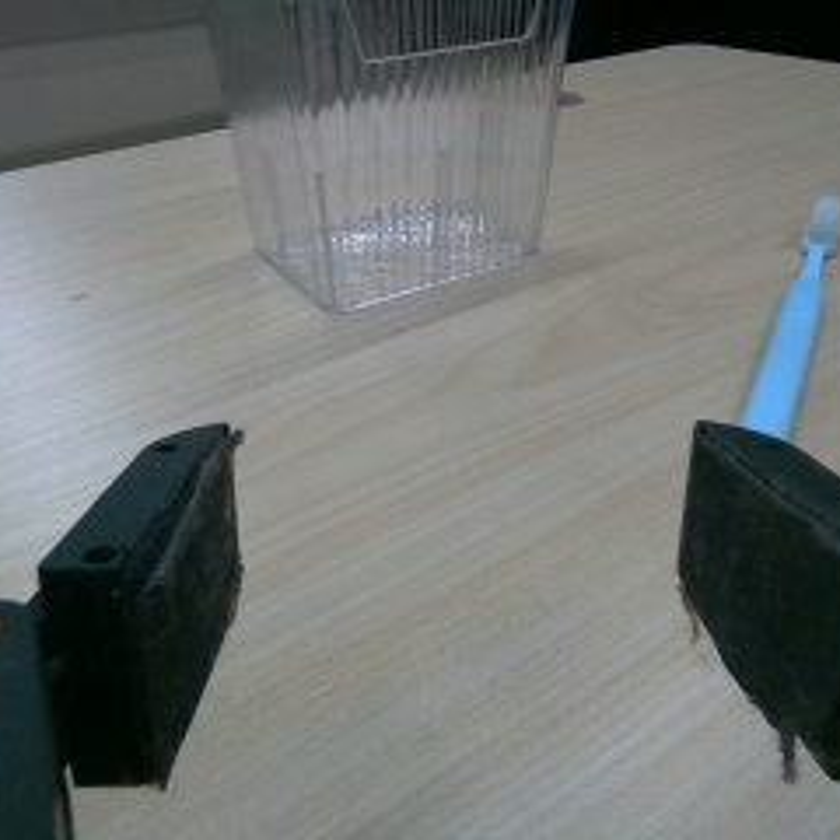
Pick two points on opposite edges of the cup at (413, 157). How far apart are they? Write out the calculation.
Real span ~ 11.9 cm
Opposite edges: (236, 157), (551, 157)
Span in pixels = 551 - 236 = 315 px
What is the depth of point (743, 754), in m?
0.126
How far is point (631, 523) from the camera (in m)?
0.174
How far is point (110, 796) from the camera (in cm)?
11.5
